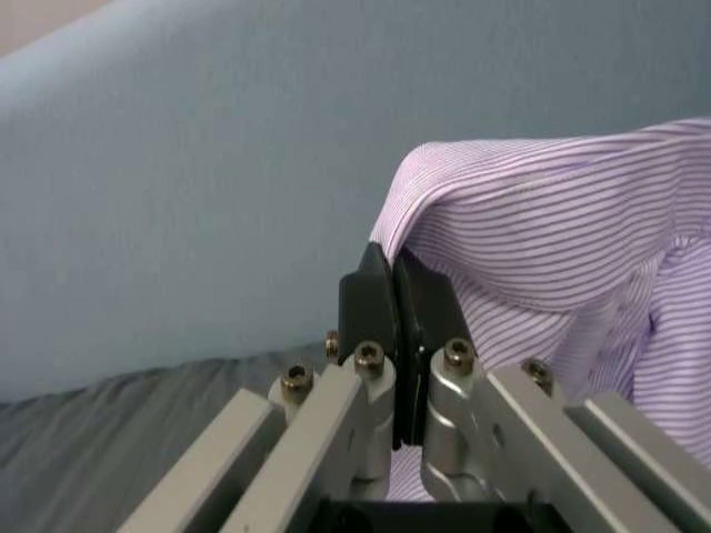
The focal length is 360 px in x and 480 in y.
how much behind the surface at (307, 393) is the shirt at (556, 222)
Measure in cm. 3.5 centimetres
